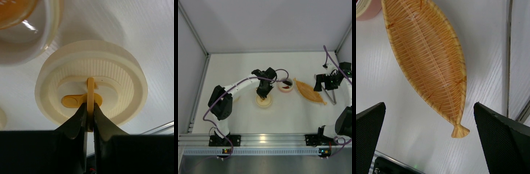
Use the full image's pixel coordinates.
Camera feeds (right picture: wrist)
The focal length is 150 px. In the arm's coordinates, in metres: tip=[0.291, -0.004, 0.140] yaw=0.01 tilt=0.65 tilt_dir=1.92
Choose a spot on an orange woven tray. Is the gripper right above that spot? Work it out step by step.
Orange woven tray: at (424, 50)
Going straight down, the gripper lands at: (446, 79)
Gap right in the picture: about -0.040 m
Gap up in the picture: about 0.049 m
Picture right, in the arm's axes = (cos(yaw), sin(yaw)) = (cos(0.01), sin(0.01)) = (1.000, 0.010)
Picture up, in the arm's axes = (-sin(yaw), cos(yaw)) = (-0.010, 1.000)
Move = gap right * picture right + gap up * picture up = -0.040 * (1.000, 0.010) + 0.049 * (-0.010, 1.000) = (-0.040, 0.049) m
Target = tip + move = (0.291, -0.004) + (-0.040, 0.049) = (0.251, 0.045) m
Length of the move = sqrt((-0.040)^2 + 0.049^2) = 0.063 m
Lined up (within 0.02 m)? 0.063 >= 0.02, so no
